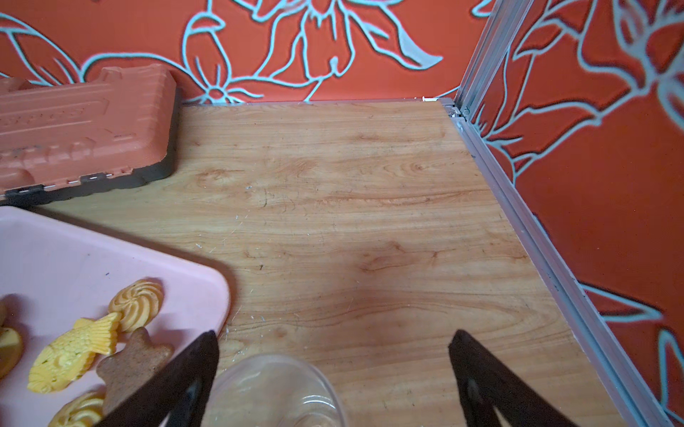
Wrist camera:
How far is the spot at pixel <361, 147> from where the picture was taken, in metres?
The depth is 0.351 metres.
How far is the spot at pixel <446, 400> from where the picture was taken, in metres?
The depth is 0.183 metres.
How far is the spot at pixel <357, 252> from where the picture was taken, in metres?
The depth is 0.253 metres.
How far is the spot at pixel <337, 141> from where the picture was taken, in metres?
The depth is 0.357 metres.
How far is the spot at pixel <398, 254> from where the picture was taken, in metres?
The depth is 0.253 metres.
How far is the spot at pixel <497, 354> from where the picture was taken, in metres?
The depth is 0.202 metres.
